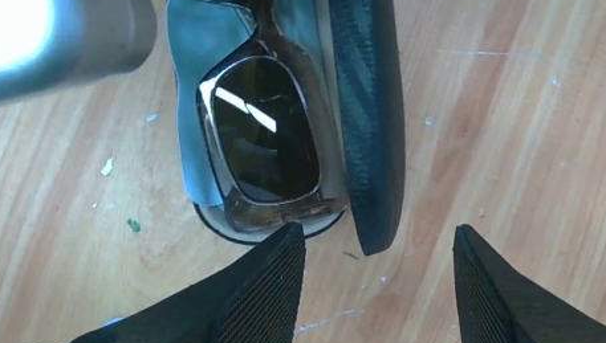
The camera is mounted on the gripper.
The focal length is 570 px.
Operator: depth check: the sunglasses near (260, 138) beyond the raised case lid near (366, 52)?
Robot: yes
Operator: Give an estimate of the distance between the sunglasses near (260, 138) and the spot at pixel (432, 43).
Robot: approximately 9.4 centimeters
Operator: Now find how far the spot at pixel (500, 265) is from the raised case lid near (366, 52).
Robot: approximately 6.6 centimeters
